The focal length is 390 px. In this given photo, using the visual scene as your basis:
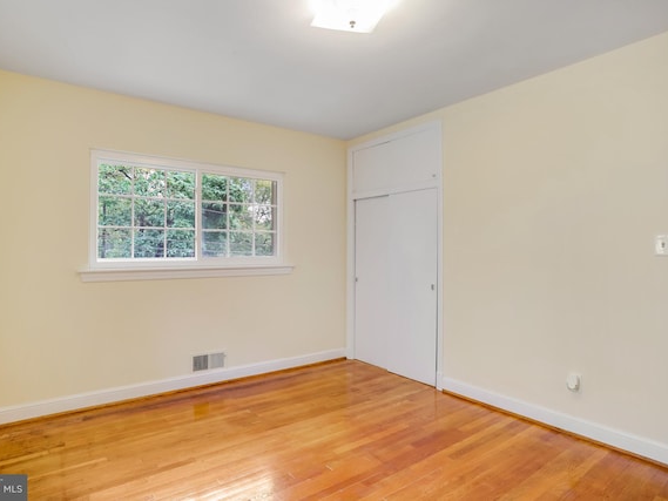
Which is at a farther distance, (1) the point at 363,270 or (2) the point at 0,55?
(1) the point at 363,270

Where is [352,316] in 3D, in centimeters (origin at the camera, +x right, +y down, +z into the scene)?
(21, 76, 454)

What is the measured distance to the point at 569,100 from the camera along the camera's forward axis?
2748 millimetres

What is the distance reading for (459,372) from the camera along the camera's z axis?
3.41m

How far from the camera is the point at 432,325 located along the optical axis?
3.65m

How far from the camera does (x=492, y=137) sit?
319cm

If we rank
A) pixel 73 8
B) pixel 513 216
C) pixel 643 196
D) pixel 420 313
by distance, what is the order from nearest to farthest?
pixel 73 8 → pixel 643 196 → pixel 513 216 → pixel 420 313

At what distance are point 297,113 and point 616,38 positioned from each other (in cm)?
237

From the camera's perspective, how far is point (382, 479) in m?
2.14

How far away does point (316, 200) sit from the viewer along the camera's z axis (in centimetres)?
433

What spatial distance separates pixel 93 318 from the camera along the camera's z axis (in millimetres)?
3024

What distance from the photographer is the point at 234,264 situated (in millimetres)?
3767

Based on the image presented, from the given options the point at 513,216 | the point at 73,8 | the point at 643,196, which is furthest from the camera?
the point at 513,216

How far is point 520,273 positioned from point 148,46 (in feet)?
9.89

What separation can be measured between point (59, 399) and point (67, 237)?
4.02 ft

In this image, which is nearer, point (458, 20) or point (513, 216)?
point (458, 20)

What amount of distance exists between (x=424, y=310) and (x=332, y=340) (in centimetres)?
124

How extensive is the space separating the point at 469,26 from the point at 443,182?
1511mm

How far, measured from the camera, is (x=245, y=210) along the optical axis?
3903 mm

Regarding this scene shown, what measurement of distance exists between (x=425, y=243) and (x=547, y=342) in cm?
132

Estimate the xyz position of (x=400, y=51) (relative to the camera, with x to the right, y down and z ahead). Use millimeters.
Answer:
(421, -1262, 2476)

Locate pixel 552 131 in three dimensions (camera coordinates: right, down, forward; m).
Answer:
(1.56, -0.85, 2.84)

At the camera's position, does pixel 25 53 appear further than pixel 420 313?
No
